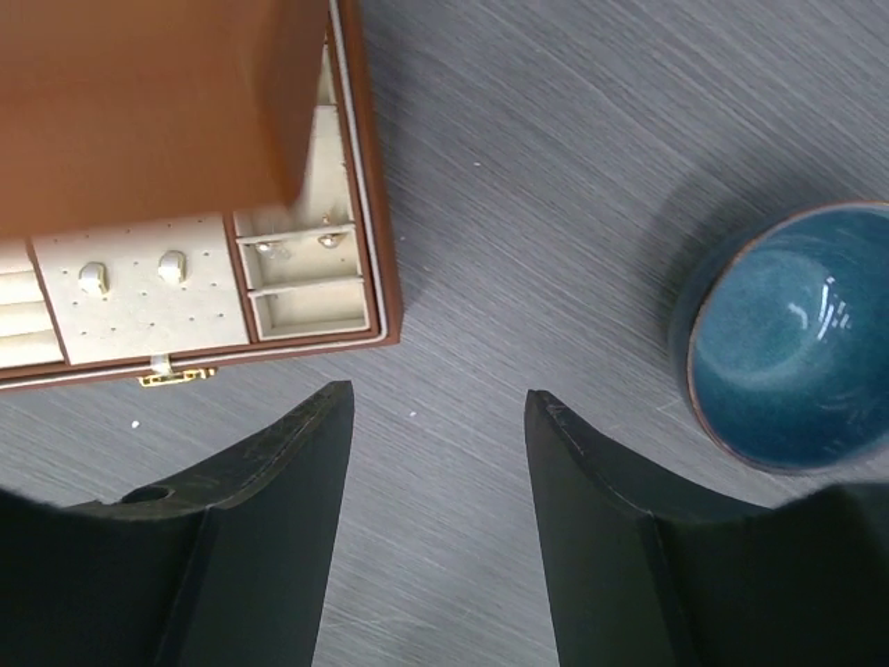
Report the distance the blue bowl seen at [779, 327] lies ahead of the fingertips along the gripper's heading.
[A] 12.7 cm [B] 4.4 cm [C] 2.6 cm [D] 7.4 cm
A
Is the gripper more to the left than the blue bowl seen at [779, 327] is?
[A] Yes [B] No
A
